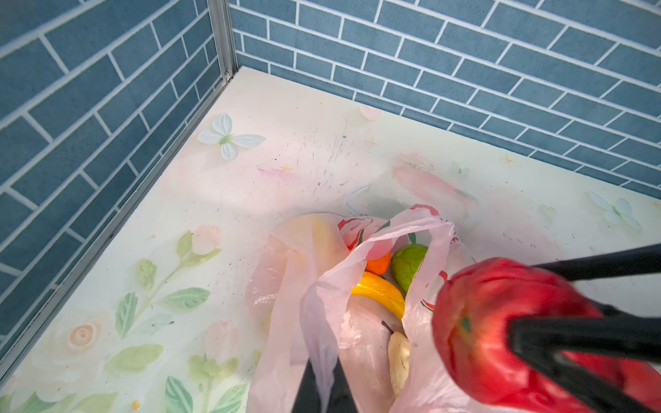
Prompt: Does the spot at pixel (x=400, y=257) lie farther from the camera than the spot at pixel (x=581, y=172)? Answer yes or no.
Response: No

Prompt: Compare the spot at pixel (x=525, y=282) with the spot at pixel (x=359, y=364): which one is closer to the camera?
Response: The spot at pixel (x=525, y=282)

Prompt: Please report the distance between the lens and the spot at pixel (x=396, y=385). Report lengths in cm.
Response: Around 26 cm

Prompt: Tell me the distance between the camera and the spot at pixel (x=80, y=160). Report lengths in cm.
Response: Around 31 cm

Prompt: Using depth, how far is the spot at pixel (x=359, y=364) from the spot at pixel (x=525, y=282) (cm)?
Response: Around 25 cm

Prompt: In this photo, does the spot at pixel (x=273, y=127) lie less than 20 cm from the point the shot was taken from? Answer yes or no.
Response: No

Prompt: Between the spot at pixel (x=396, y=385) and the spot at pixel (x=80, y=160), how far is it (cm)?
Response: Around 48 cm

